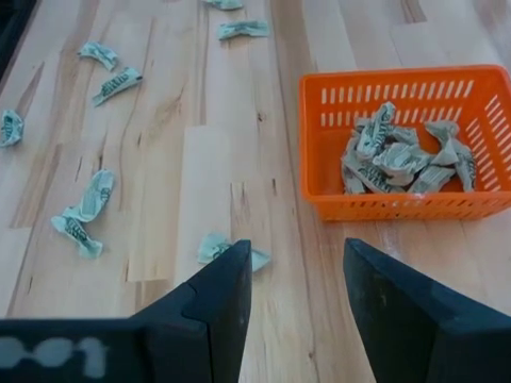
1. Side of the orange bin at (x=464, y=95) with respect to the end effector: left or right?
Going by the photo, right.
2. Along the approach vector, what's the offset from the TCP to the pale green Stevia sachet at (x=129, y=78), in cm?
28.6 cm more.
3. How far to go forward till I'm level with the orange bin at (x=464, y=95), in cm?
Around 18.8 cm to go.
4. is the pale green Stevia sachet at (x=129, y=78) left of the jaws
yes
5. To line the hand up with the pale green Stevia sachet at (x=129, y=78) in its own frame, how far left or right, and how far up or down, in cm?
Shift 16.0 cm left and 4.8 cm up.
